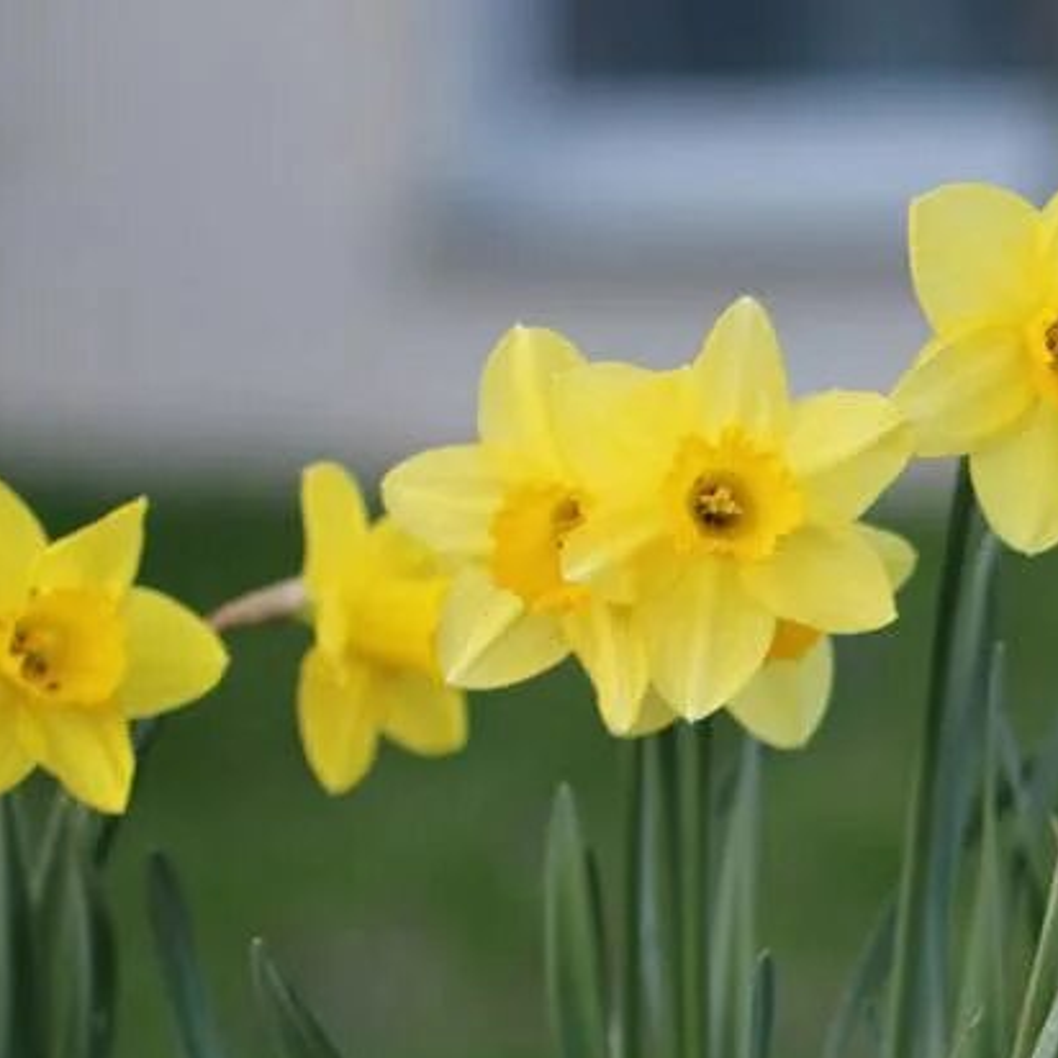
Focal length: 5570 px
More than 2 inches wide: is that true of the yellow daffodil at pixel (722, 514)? Yes
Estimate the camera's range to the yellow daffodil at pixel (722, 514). Its depth is about 42.0 inches.
